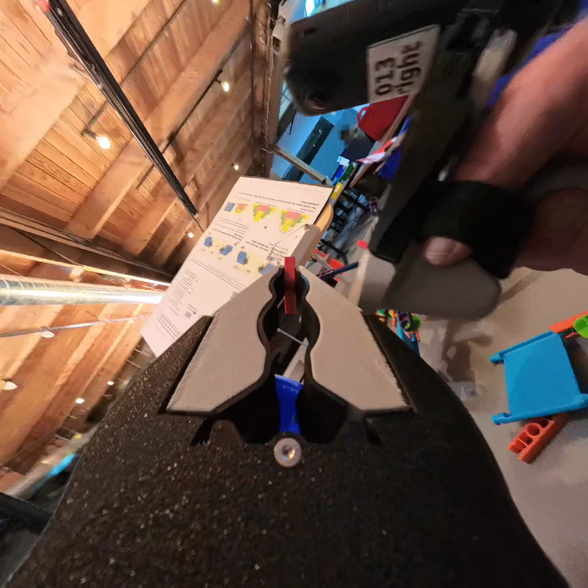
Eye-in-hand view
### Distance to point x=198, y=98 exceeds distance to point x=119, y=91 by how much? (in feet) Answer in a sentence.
Behind point x=119, y=91, at a greater camera distance, sits point x=198, y=98, by 5.7 feet.

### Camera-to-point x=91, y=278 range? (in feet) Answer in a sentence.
From the viewpoint of this photo, point x=91, y=278 is 11.3 feet away.

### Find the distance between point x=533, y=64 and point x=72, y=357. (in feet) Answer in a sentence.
Going straight from point x=533, y=64 to point x=72, y=357 covers 18.5 feet.

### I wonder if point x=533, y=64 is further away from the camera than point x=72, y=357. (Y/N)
N.

